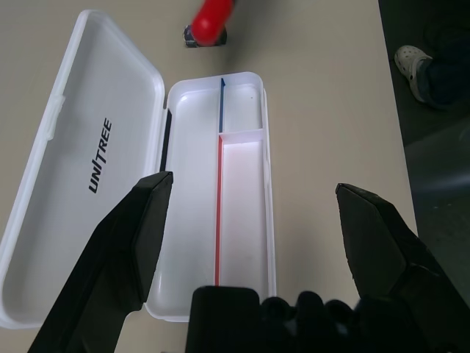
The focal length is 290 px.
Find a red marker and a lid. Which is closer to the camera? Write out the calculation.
Red marker: at (208, 26), depth ≈ 16.3 cm
Lid: at (103, 113), depth ≈ 19.7 cm
Comparison: 16.3 < 19.7
Answer: red marker
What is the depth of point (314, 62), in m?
0.260
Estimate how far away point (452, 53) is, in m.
1.004
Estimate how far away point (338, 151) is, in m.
0.219
